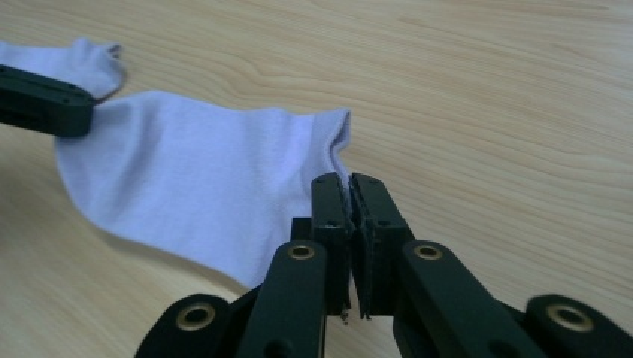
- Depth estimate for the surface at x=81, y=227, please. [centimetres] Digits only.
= 19.6
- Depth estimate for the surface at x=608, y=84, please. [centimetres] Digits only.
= 20.3
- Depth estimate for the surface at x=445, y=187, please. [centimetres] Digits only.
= 17.7
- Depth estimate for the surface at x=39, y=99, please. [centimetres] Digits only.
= 15.4
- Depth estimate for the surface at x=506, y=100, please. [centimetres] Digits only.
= 20.7
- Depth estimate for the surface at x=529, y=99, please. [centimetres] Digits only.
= 20.5
